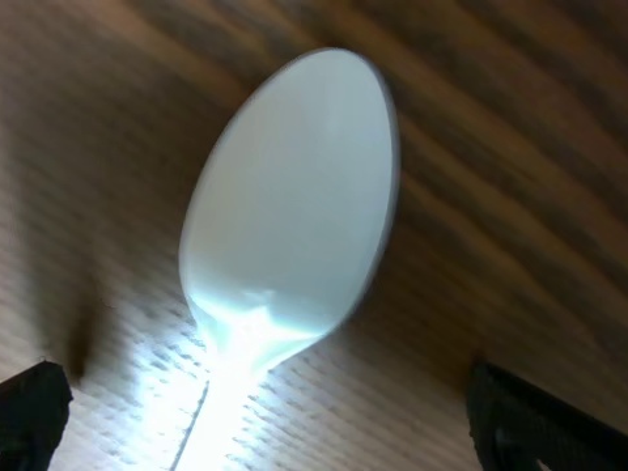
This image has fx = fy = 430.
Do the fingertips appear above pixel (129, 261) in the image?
No

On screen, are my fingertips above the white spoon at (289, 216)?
No

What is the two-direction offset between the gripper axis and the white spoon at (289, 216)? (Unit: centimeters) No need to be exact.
1 cm right, then 4 cm up

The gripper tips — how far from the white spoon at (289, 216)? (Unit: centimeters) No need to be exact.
Roughly 4 cm

